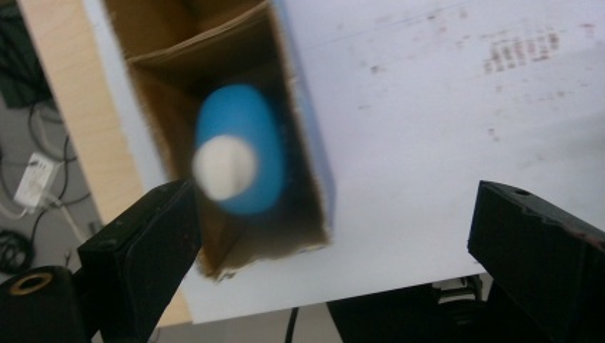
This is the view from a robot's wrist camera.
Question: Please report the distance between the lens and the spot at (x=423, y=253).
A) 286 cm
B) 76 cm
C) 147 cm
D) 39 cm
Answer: D) 39 cm

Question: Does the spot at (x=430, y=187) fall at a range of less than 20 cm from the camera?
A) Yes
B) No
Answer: B) No

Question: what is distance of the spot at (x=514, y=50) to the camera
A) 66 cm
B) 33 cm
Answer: B) 33 cm

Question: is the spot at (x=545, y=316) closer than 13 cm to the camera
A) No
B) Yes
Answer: B) Yes

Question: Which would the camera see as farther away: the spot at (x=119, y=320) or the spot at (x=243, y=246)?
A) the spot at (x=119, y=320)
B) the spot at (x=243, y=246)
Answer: B) the spot at (x=243, y=246)

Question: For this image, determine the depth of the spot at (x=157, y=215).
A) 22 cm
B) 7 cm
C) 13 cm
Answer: B) 7 cm

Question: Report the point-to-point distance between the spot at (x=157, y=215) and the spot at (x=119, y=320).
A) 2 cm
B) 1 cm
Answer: A) 2 cm

